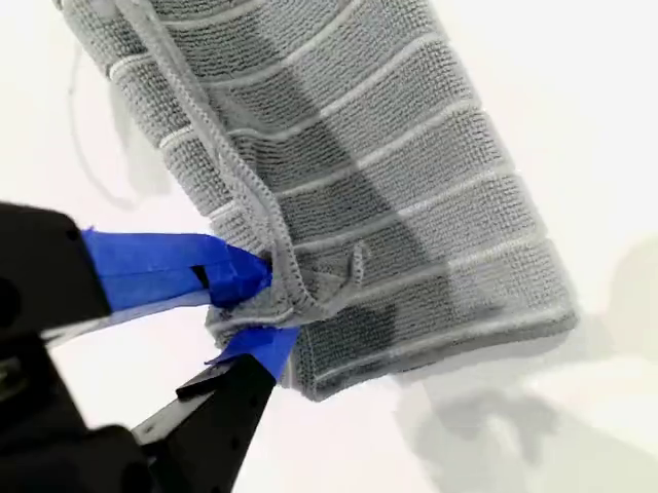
Q1. Depth to the spot at pixel column 373, row 164, please. I need it in centimetres. Digits only.
A1. 15.1

Q2. Say the depth of the spot at pixel column 245, row 319. I need it in centimetres. Digits only.
A2. 11.9

Q3. What's the 3D distance the spot at pixel column 592, row 390 to the spot at pixel column 478, row 190? I need it in centimetres. Digits only.
A3. 8.3

Q4. The spot at pixel column 454, row 214 is how far from the camera? I need it in centimetres. Digits only.
A4. 14.5

Q5. Tell me the distance from the viewpoint to the spot at pixel column 296, row 121. I need it in centimetres. Digits only.
A5. 15.3

